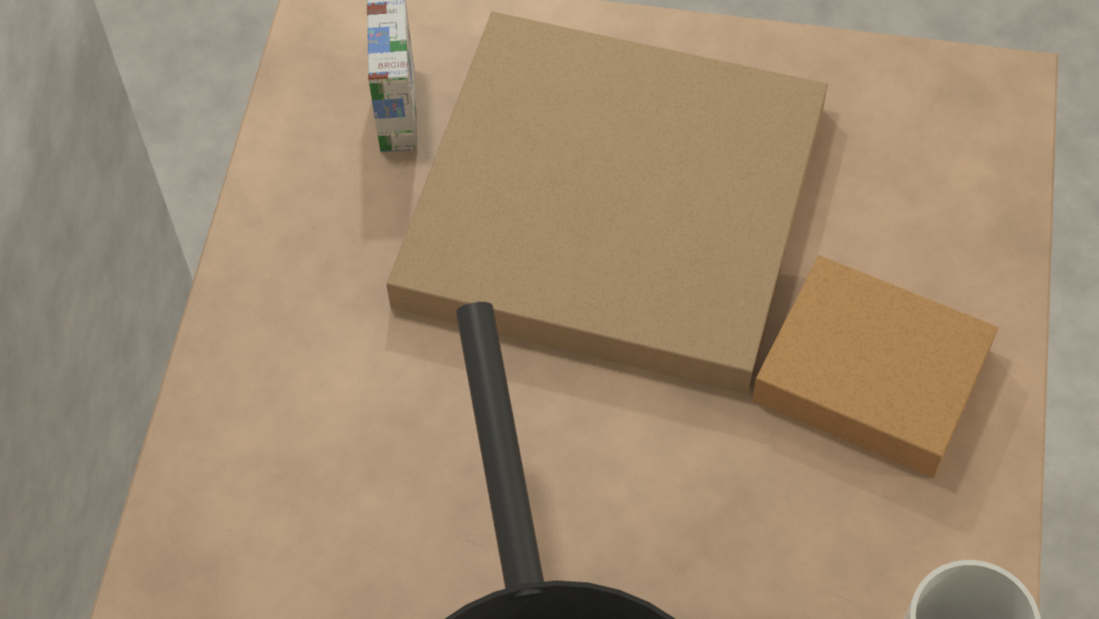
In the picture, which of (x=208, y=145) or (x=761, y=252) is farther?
(x=208, y=145)

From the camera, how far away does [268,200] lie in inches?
50.32

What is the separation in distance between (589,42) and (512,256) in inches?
7.26

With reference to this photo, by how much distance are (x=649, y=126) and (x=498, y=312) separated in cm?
17.7

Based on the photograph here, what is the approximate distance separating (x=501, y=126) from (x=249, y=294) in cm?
20.6

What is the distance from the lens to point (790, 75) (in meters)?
1.286

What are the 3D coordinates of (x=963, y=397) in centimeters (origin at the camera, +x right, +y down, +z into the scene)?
(25.9, 5.5, 115.7)

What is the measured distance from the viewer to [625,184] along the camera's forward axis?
124.2 centimetres

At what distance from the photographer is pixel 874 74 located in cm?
132.4

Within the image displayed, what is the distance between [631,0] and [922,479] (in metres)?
1.257

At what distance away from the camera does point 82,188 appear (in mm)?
1514

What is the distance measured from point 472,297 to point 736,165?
203mm

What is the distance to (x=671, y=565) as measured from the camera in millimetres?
1137

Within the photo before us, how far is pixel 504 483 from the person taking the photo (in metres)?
1.029

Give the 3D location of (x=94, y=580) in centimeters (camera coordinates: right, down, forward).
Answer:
(-41.3, 24.6, 168.0)

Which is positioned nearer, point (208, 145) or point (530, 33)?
point (530, 33)

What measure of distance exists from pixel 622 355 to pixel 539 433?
0.074 m

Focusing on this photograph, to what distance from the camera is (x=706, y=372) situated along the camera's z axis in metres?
1.186

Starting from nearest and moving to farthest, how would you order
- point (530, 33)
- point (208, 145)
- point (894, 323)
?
point (894, 323) < point (530, 33) < point (208, 145)

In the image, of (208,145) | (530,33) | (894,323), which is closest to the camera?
(894,323)

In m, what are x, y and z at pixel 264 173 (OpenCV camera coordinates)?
(-0.199, -0.094, 1.290)

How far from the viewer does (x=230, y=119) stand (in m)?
2.230
